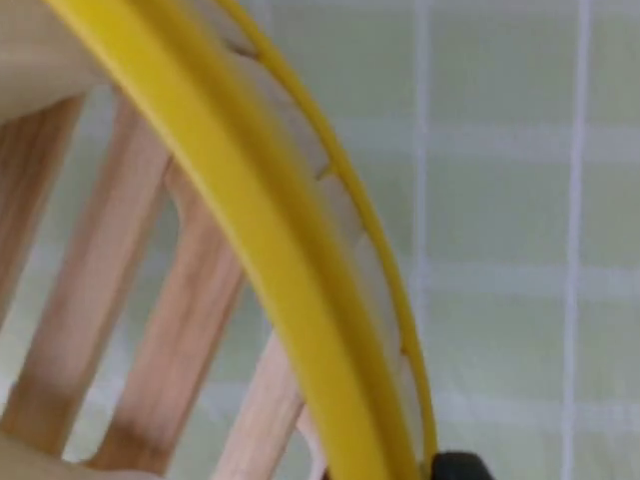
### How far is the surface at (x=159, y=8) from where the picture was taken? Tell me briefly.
Roughly 7.2 centimetres from the viewpoint.

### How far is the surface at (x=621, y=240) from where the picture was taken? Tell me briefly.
Roughly 26.5 centimetres from the viewpoint.

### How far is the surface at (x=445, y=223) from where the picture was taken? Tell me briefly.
Roughly 26.9 centimetres from the viewpoint.

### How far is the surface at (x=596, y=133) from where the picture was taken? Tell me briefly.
Roughly 26.2 centimetres from the viewpoint.

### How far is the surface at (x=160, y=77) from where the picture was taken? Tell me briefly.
Roughly 7.1 centimetres from the viewpoint.

